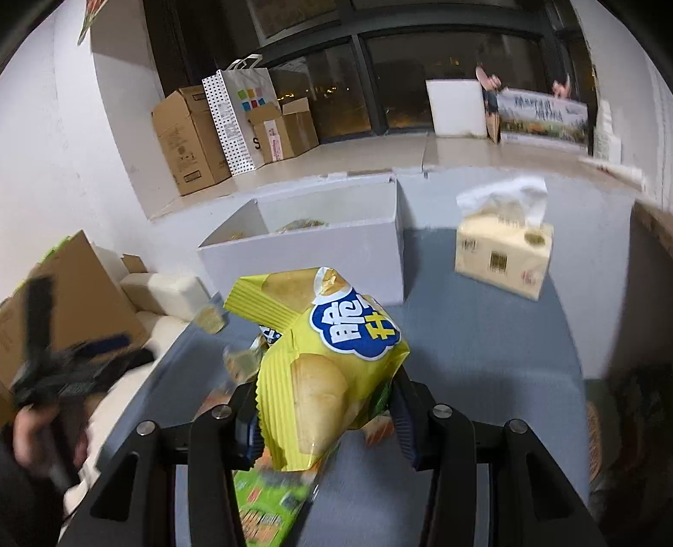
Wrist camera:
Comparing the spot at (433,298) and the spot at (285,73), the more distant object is the spot at (285,73).
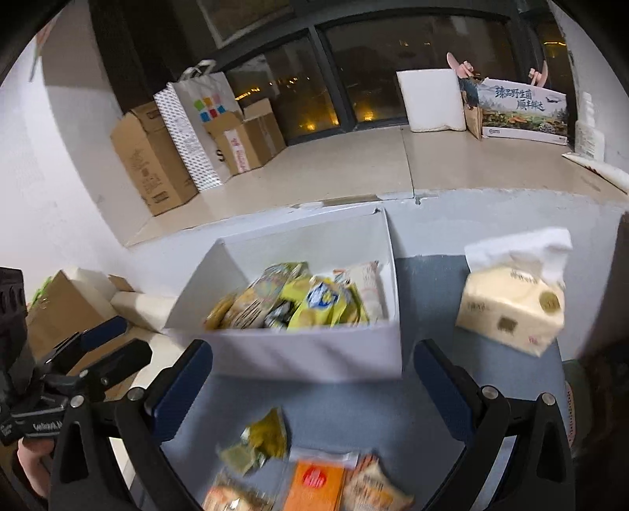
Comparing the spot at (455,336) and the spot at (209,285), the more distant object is the spot at (209,285).
